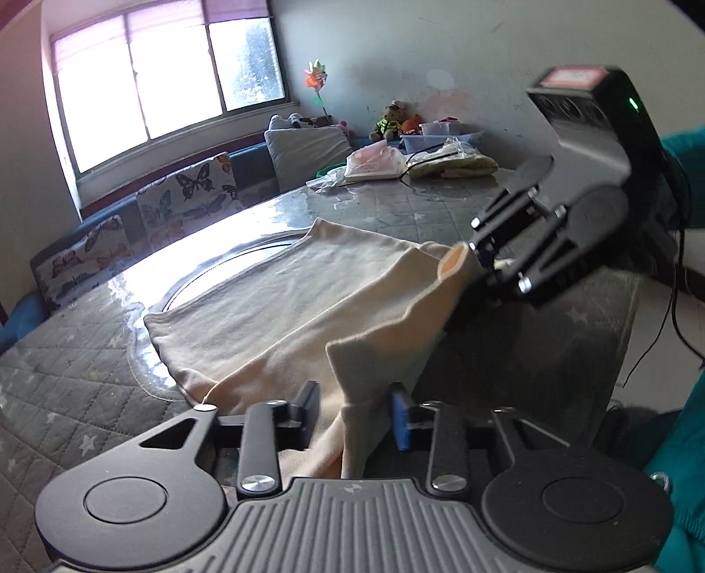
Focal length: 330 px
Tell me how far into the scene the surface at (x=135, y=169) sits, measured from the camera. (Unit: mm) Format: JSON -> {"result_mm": 1929}
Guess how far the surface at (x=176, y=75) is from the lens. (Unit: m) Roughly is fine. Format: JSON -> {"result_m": 1.94}
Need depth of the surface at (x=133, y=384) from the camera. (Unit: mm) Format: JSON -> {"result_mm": 257}
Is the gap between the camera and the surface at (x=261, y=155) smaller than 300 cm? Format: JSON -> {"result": true}
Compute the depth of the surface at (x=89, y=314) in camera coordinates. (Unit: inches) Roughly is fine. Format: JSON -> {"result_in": 16}
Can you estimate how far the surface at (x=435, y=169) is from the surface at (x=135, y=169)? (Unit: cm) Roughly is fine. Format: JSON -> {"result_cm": 240}
